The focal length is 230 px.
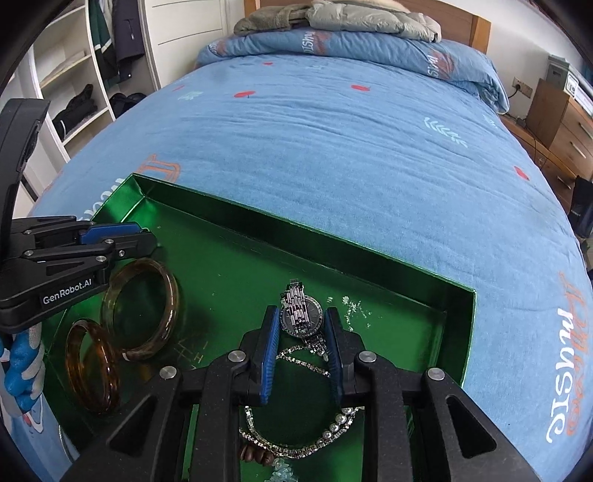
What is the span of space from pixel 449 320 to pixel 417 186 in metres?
0.146

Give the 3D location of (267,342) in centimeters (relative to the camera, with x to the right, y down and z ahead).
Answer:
(-1.3, 3.4, 8.3)

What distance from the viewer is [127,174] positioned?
9.19 inches

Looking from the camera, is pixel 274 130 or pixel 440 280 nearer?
pixel 440 280

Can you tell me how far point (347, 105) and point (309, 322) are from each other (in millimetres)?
369

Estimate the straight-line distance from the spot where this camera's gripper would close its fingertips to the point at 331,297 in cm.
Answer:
2.1

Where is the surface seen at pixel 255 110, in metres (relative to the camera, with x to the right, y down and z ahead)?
(-0.076, -0.232, 0.314)

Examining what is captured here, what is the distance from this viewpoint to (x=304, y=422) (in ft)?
0.323

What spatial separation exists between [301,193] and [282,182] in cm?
2.4

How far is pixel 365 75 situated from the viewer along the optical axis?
50.2 centimetres

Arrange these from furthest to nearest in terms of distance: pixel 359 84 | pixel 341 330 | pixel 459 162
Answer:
pixel 359 84 > pixel 459 162 > pixel 341 330

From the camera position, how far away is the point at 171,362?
0.378 feet

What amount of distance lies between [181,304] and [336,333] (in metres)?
0.107

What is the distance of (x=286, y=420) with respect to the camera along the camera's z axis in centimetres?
9.9

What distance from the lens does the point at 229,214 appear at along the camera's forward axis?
0.151 meters

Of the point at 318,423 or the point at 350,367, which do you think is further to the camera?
the point at 318,423

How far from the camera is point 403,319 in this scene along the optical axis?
0.128m

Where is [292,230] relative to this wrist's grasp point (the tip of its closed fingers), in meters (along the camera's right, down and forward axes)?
(-0.007, -0.050, 0.006)

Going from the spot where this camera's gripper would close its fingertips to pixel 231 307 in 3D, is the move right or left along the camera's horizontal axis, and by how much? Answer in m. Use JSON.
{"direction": "left", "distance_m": 0.045}

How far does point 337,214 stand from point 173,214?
14.2cm

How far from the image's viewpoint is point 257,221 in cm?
14.3

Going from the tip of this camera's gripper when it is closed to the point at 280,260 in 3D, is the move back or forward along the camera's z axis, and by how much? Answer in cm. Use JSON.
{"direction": "forward", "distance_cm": 2.3}

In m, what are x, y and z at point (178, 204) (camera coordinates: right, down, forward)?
(-0.107, -0.042, 0.174)

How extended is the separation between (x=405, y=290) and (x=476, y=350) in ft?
0.248

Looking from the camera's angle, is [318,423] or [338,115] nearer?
[318,423]

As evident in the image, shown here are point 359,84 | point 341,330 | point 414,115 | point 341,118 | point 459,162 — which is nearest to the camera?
point 341,330

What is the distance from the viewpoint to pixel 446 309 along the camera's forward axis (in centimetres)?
12.1
